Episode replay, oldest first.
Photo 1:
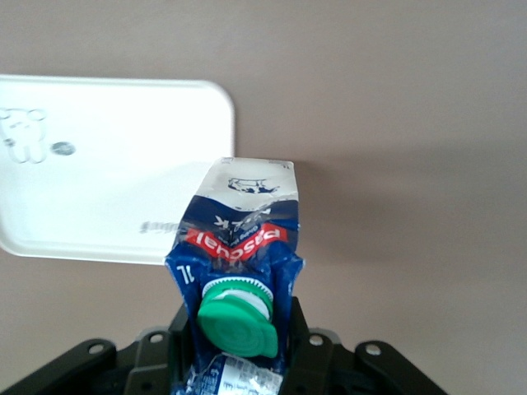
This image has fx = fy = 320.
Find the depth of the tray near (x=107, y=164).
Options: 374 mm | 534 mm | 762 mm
374 mm
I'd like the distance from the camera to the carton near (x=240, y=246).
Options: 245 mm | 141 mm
141 mm
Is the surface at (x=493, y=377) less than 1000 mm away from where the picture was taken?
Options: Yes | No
Yes
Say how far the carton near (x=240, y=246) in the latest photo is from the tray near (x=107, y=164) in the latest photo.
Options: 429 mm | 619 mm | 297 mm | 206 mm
297 mm
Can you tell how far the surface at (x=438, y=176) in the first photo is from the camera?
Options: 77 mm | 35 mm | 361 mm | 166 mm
361 mm
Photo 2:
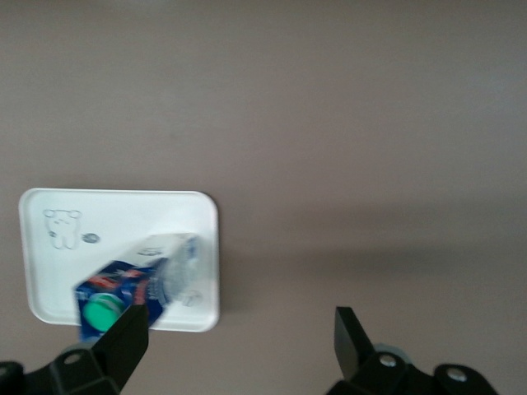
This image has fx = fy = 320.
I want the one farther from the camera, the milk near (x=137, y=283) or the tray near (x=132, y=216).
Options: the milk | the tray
the tray
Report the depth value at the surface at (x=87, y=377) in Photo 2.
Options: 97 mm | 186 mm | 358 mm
97 mm
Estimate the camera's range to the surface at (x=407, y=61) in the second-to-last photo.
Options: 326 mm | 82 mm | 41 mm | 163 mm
326 mm
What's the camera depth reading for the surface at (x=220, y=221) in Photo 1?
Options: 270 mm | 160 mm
160 mm
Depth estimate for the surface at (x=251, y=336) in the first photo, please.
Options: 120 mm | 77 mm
120 mm
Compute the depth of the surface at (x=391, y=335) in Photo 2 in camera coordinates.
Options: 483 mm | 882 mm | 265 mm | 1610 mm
483 mm
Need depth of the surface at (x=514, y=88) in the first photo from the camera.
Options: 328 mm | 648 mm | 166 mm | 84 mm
328 mm
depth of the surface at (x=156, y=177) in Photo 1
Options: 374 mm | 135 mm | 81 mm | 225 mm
374 mm
